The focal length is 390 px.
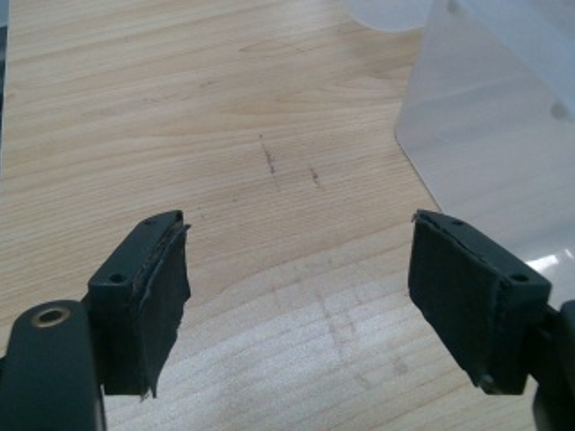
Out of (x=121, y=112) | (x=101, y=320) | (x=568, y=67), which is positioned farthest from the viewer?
(x=121, y=112)

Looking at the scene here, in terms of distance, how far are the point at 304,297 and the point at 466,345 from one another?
100 millimetres

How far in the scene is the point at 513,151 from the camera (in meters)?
0.149

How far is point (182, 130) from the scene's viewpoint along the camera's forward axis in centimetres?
23.0

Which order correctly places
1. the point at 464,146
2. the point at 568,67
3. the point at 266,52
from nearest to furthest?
the point at 568,67
the point at 464,146
the point at 266,52

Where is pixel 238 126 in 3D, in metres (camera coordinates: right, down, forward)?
(-0.030, -0.053, 0.232)

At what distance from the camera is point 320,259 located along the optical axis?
18.8cm

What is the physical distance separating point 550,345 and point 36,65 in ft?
1.048

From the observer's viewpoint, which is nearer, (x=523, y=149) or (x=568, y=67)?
(x=568, y=67)

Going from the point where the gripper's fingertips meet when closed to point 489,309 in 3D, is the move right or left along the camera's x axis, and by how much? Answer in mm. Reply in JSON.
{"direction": "right", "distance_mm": 36}

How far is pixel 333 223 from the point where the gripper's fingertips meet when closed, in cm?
8.7

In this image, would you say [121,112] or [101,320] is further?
[121,112]

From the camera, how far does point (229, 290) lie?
18.0cm

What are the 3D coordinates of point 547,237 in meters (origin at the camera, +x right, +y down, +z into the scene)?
(0.095, 0.008, 0.149)

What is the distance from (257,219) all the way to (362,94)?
0.361ft

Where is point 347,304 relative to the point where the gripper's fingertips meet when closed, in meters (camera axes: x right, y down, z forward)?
(0.025, 0.033, 0.063)

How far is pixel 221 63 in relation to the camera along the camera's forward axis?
26.2 centimetres

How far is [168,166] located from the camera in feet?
0.710

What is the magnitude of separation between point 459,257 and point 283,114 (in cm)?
17.2

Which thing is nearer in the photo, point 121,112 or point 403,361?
point 403,361

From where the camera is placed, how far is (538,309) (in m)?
0.072

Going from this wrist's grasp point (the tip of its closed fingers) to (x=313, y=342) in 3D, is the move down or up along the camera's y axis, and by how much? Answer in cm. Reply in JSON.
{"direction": "down", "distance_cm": 4.7}

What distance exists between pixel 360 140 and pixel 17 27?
0.275 metres

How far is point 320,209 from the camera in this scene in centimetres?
20.3

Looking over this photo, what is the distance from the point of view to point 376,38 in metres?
0.276

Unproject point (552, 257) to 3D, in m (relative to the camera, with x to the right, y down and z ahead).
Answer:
(0.098, 0.016, 0.151)

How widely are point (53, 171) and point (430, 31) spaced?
0.683 feet
